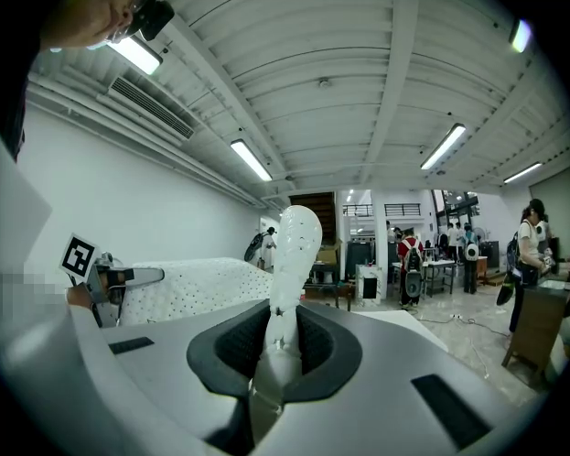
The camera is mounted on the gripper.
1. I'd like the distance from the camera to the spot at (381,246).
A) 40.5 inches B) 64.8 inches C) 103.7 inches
C) 103.7 inches
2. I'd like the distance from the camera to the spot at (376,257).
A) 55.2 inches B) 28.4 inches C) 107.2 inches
C) 107.2 inches
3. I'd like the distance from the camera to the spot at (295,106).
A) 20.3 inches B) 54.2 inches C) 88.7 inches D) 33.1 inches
B) 54.2 inches
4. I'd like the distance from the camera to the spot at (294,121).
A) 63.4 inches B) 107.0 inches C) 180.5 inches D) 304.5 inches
A) 63.4 inches
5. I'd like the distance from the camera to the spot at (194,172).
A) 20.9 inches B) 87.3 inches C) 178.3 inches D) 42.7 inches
B) 87.3 inches
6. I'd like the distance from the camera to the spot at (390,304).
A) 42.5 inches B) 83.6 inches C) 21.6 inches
B) 83.6 inches
